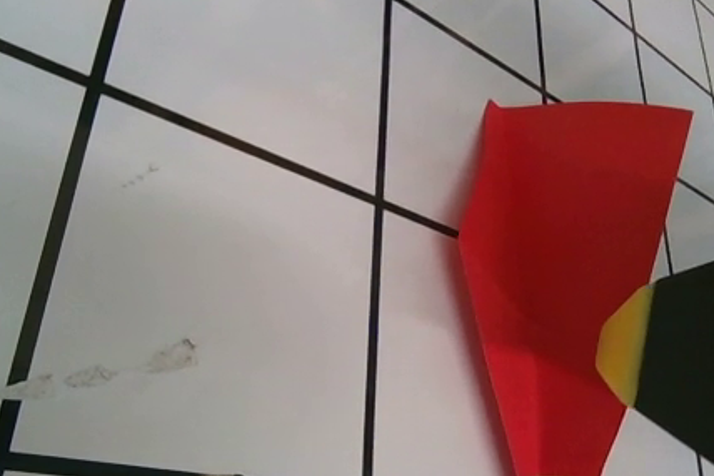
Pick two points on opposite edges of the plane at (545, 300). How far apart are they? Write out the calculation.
True size ≈ 13.9 cm
Edges: (510, 456), (591, 102)
Size in pixels = √((591 - 510)² + (456 - 102)²) = 363 px
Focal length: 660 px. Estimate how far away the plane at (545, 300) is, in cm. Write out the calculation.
Distance = focal length · true size / size in pixels = 660 · 13.9 / 363 = 25.3 cm
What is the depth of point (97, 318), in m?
0.16
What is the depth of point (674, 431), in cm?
16.6
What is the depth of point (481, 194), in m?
0.26
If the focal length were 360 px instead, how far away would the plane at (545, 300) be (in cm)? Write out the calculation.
Distance = focal length · true size / size in pixels = 360 · 13.9 / 363 = 13.8 cm
